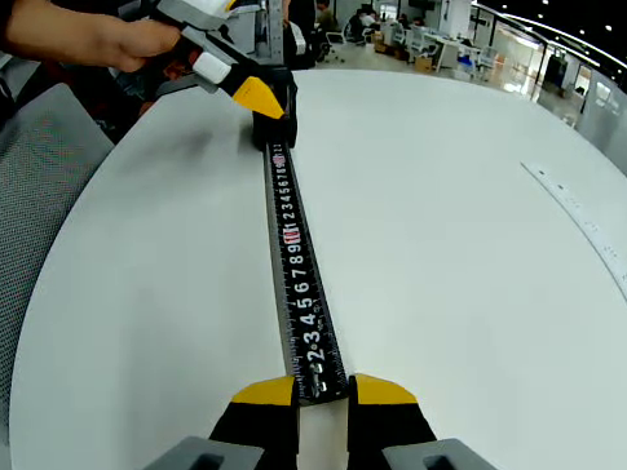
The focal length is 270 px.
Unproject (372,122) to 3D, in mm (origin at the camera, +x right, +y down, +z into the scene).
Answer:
(77, -150, 333)

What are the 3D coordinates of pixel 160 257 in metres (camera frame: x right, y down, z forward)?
(-0.113, 0.016, 0.181)

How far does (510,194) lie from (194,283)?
0.30 meters

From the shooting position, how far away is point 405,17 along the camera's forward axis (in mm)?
4059

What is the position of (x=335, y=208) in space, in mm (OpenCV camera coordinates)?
(17, -21, 213)

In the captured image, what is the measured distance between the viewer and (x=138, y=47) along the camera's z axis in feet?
0.53

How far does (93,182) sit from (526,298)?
47.2 centimetres

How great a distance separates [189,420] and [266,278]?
0.10 metres

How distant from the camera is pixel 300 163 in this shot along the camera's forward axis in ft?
0.85

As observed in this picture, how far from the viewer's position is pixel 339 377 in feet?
0.36

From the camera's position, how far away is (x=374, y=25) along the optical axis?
413.3 cm

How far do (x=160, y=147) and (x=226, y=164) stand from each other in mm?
129

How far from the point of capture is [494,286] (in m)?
0.16

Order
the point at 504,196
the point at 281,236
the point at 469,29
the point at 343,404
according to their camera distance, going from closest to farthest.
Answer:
the point at 343,404 → the point at 281,236 → the point at 504,196 → the point at 469,29

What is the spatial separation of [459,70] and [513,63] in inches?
48.64

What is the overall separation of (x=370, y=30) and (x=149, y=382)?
5.92 meters

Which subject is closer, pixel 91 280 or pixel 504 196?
pixel 91 280

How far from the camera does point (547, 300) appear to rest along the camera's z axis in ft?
0.49

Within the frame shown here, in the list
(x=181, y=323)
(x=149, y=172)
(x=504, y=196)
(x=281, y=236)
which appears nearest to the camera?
(x=181, y=323)

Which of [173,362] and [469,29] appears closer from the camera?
[173,362]

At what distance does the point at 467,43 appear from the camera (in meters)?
3.45

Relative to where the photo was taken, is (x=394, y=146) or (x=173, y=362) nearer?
(x=173, y=362)

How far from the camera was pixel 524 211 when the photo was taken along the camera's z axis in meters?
0.22
